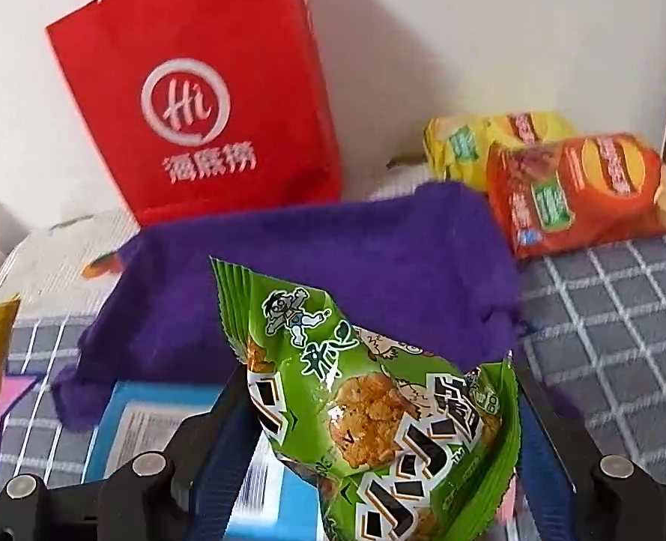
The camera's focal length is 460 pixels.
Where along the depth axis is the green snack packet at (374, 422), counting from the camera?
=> ~9 cm.
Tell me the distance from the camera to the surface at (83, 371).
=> ~32 cm.
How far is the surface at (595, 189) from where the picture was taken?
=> ~34 cm.
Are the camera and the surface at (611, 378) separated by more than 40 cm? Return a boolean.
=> False
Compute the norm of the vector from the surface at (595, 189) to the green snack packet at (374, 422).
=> ~35 cm.
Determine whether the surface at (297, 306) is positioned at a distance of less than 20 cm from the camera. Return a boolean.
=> True
